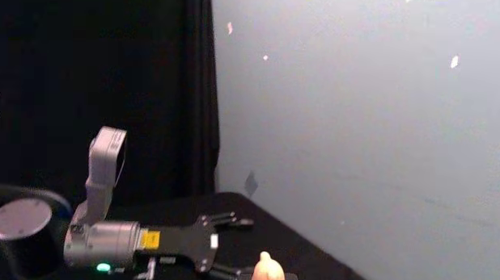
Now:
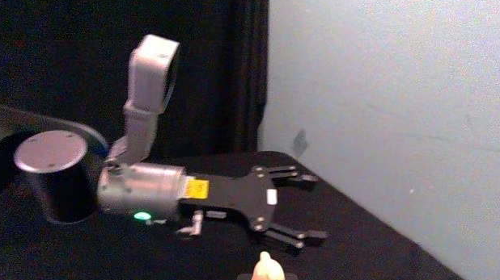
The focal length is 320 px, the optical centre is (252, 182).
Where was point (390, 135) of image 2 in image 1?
[321, 176]
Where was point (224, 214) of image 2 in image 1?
[174, 259]
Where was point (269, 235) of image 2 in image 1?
[212, 274]
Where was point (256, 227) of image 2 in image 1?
[200, 269]
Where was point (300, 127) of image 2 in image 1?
[250, 169]
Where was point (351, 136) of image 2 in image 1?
[292, 177]
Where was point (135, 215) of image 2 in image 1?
[97, 267]
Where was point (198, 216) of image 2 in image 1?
[152, 263]
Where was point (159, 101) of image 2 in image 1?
[113, 177]
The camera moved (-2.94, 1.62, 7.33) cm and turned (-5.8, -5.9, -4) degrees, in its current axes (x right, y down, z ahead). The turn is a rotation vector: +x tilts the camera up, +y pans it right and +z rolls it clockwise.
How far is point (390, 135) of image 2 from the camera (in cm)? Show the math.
In image 1: (321, 176)
Lens distortion: small
Corrected for the turn = (321, 176) rotated by (5.8, 5.9, 4) degrees = (358, 149)
Disparity in x = 358 - 390 = -32 px
Pixels from centre = 358 - 252 = 106 px
Depth = (focal length * move right - pixels from centre * move ahead) / disparity = (320 * (-2.94) - 106 * 7.33) / (-32) = (-940.8 - 776.98) / (-32) = -1717.78 / (-32) = 53.7 cm
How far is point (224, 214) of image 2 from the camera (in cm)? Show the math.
In image 1: (174, 259)
Lens distortion: small
Corrected for the turn = (174, 259) rotated by (5.8, 5.9, 4) degrees = (205, 220)
Disparity in x = 205 - 224 = -19 px
Pixels from centre = 205 - 252 = -47 px
Depth = (focal length * move right - pixels from centre * move ahead) / disparity = (320 * (-2.94) - (-47) * 7.33) / (-19) = (-940.8 - (-344.51)) / (-19) = -596.29 / (-19) = 31.4 cm
